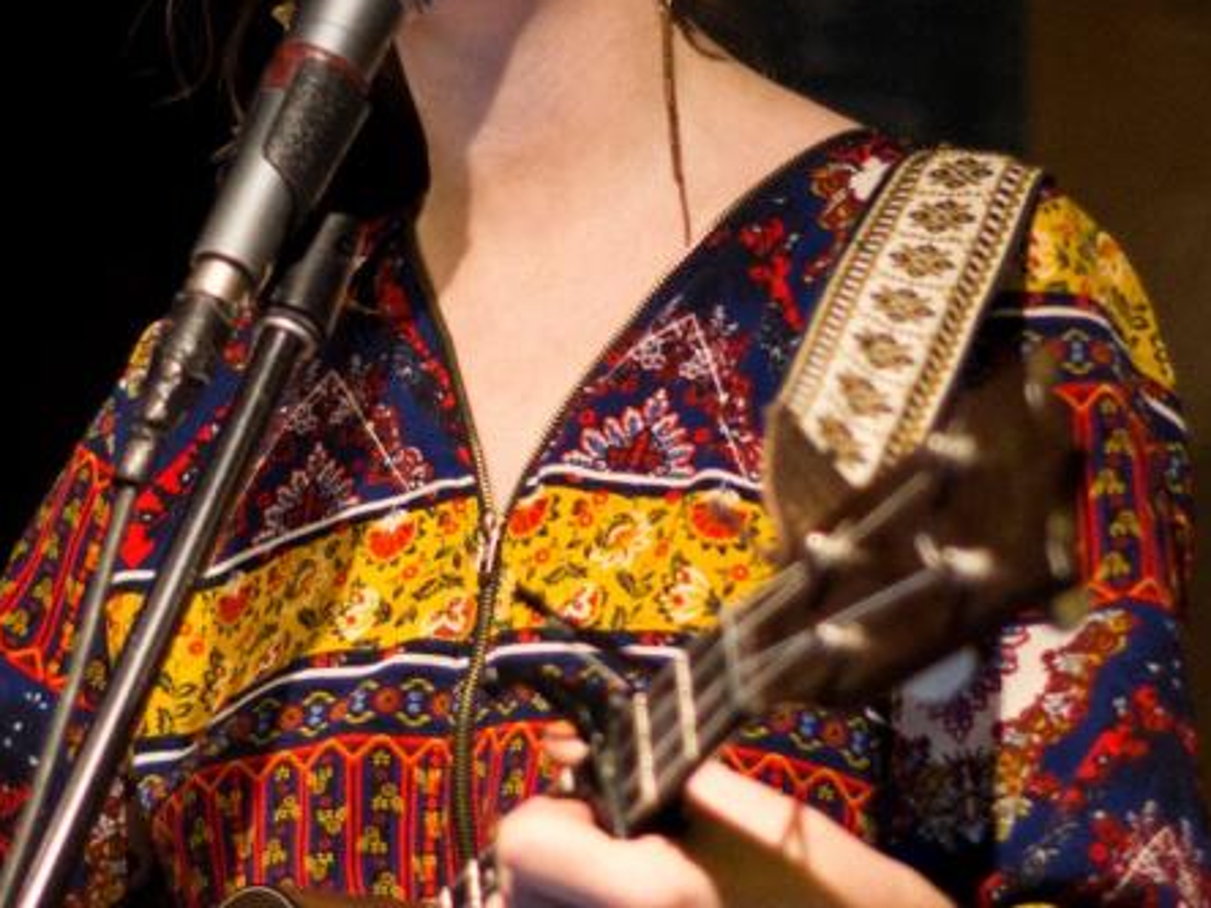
Check whether the distance from the camera to the embroidered guitar strap at (893, 325) is below 1.1 m. Yes or no?
no
Which object has the greater depth, the spot at pixel (17, 124) or the zipper at (489, 500)?
the spot at pixel (17, 124)
Work out how far the dangling earring at (669, 80) is from the camera's viewpoint.
1.74 m
If I'm looking through this camera, how far away is the spot at pixel (1152, 748)?
1.56 m
I'd like the distance from the camera to the spot at pixel (541, 320).
1.74 m
I'd like to know the distance between the embroidered guitar strap at (893, 325) and the zipper at (489, 500).
0.21 m
What is the distance between the camera and the spot at pixel (645, 325)?
1.70 m
What's the 3D distance the spot at pixel (17, 124) to the dangling earring at (669, 80)?
0.55 m
